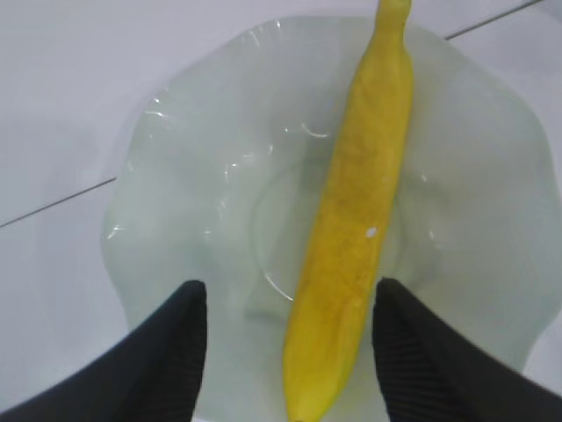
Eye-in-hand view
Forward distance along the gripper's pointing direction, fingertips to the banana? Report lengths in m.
0.09 m

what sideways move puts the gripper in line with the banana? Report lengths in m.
right: 0.03 m

